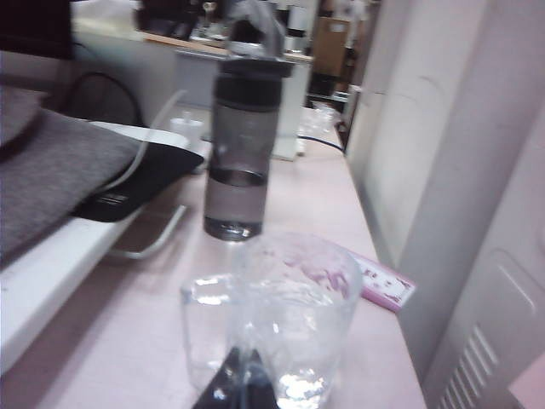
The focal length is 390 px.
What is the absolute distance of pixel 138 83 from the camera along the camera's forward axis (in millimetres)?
664

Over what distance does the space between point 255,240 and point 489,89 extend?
0.279 meters

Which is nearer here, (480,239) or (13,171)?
(13,171)

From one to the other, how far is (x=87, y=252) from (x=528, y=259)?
1.169 ft

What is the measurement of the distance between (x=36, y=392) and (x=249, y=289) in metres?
0.157

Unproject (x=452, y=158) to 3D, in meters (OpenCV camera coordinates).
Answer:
(0.178, -0.048, 0.399)

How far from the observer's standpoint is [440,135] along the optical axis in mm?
400

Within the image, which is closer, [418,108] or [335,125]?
[418,108]

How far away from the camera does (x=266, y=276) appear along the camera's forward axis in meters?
0.251

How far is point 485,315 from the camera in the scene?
0.380m

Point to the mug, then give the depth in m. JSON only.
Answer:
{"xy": [294, 311], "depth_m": 0.202}

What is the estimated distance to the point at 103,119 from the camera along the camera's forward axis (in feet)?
2.165

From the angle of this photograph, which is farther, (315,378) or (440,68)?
(440,68)

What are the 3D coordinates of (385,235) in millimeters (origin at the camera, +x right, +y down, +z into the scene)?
(145, 41, 532)

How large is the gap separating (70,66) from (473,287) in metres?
0.667

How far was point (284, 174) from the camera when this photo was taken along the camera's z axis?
651 millimetres

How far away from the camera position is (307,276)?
0.255 metres

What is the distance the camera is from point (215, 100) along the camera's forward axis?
1.270 ft
